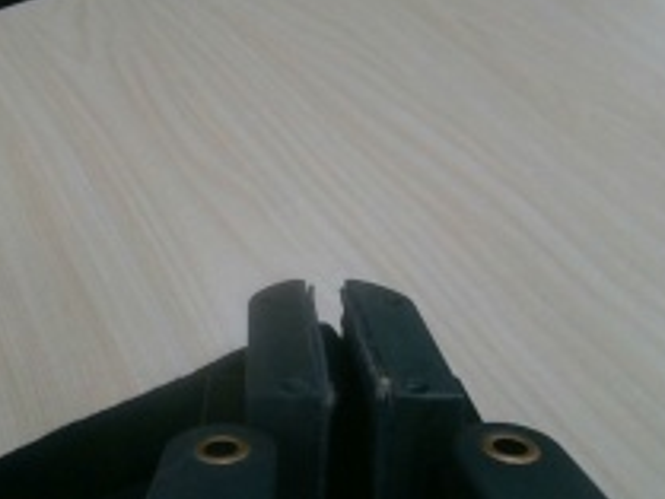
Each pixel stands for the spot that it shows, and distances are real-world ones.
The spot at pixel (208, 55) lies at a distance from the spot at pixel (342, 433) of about 31.0 centimeters.
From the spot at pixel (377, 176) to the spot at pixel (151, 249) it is 10.3 centimeters.
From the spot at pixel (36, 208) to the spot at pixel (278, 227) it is 10.9 centimeters.
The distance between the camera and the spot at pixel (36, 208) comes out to 29.6 centimeters.
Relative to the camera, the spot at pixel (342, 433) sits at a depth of 8.9 centimeters.
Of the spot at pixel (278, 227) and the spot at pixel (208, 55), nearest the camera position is the spot at pixel (278, 227).
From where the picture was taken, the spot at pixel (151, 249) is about 28.1 centimeters away.
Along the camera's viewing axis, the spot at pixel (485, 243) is 28.5 centimeters out.
